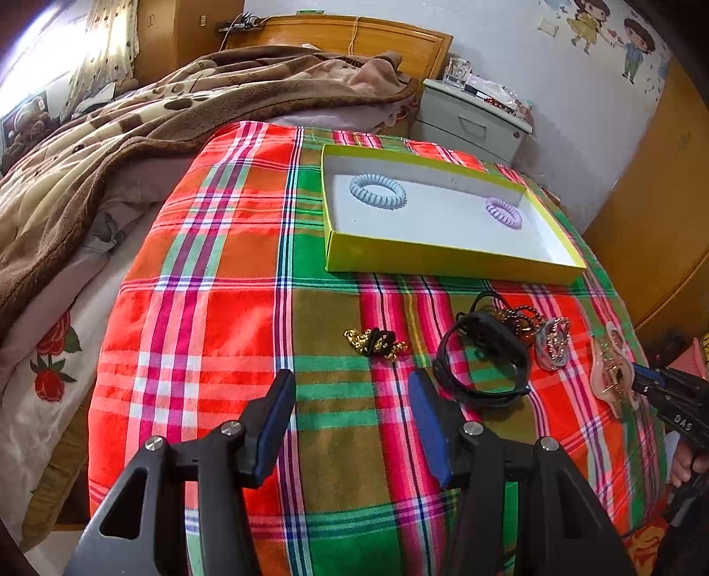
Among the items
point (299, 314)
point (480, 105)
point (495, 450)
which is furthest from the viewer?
point (480, 105)

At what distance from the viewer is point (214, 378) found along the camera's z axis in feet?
0.420

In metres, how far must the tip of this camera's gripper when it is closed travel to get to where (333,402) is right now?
0.019

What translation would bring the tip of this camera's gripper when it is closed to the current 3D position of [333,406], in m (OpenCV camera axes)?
(-0.009, 0.018, 0.004)

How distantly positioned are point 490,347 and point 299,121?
1.738ft

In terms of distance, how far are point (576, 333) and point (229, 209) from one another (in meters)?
0.347

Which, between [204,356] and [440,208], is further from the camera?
[440,208]

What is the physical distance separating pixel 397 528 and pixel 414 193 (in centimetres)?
28.7

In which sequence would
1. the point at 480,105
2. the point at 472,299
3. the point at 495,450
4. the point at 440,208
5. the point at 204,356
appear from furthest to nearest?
the point at 480,105 > the point at 440,208 > the point at 472,299 > the point at 204,356 > the point at 495,450

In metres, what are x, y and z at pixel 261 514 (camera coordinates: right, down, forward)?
(-0.041, 0.098, 0.094)

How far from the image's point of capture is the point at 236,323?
0.149 metres

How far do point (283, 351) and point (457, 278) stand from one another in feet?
0.475

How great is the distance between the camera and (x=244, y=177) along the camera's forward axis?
23.5 centimetres

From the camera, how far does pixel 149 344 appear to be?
5.03 inches

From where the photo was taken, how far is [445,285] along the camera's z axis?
7.79 inches

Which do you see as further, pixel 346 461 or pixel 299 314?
pixel 299 314

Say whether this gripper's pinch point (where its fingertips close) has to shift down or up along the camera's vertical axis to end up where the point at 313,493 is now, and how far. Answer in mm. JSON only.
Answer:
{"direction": "down", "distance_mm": 55}

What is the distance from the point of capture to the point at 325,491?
10.8 centimetres

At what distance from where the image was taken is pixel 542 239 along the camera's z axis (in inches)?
11.05

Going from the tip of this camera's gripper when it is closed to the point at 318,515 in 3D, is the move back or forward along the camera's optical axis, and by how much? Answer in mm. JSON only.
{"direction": "back", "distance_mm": 32}

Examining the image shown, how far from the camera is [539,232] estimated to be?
28.4cm

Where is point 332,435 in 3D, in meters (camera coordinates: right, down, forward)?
(-0.009, 0.066, 0.125)

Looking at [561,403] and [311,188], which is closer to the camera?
[561,403]

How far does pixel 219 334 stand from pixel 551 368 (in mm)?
236

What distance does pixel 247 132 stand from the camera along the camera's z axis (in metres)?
0.299

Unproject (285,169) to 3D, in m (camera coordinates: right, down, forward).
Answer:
(-0.069, -0.143, 0.259)

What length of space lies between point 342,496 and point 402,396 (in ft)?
0.210
